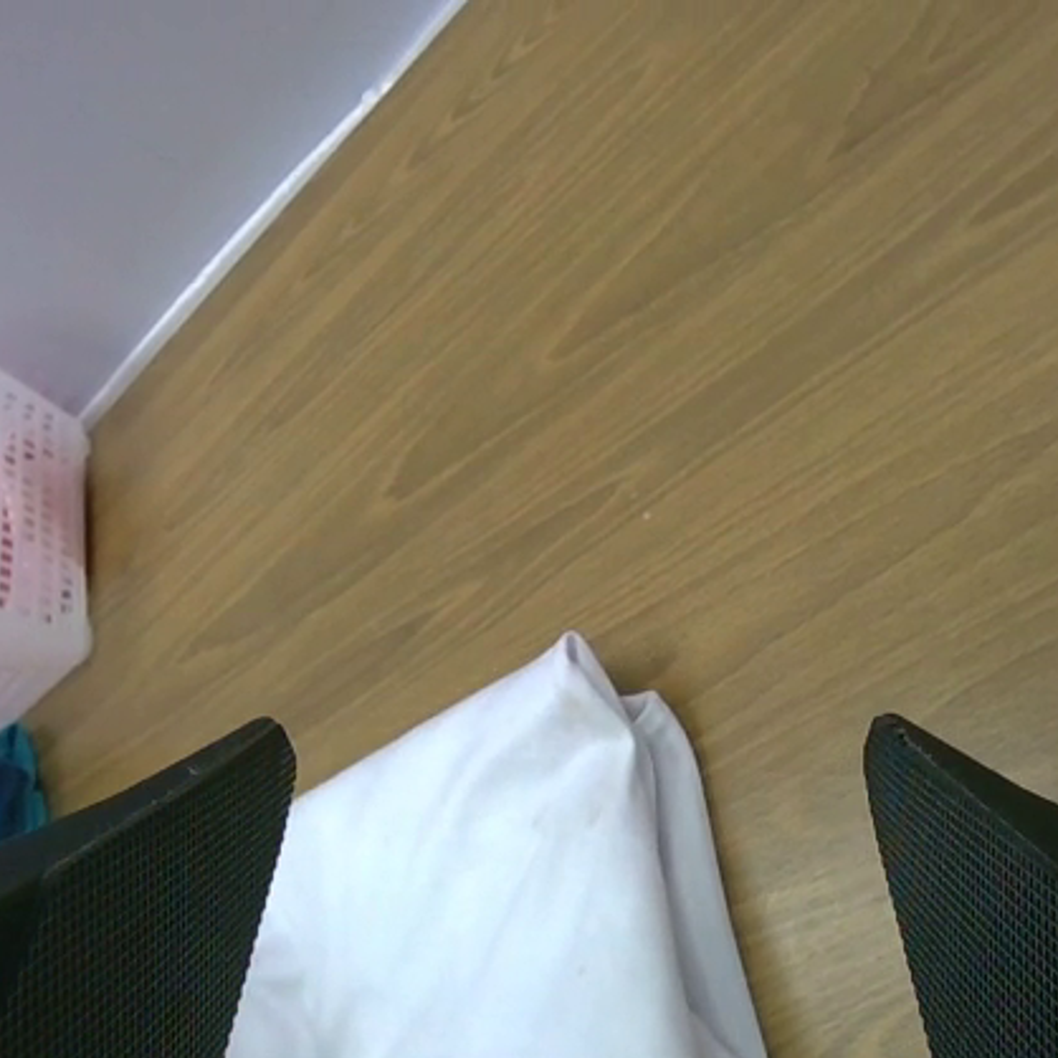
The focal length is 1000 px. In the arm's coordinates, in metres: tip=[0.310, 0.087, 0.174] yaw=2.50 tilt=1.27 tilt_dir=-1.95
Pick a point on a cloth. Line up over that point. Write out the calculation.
Cloth: at (499, 960)
Where the gripper would land: (974, 820)
Offset right in the picture: about -0.149 m
Offset up in the picture: about -0.035 m
Picture right, in the arm's axes = (cos(yaw), sin(yaw)) = (cos(2.50), sin(2.50)) = (-0.801, 0.598)
Picture up, in the arm's axes = (-sin(yaw), cos(yaw)) = (-0.598, -0.801)
Move = offset right * picture right + offset up * picture up = -0.149 * (-0.801, 0.598) + (-0.035) * (-0.598, -0.801) = (0.140, -0.061) m
New position = tip + move = (0.310, 0.087) + (0.140, -0.061) = (0.450, 0.026) m
Length of the move = sqrt(0.140^2 + (-0.061)^2) = 0.153 m
Lined up already (within 0.02 m)? 0.153 >= 0.02, so no
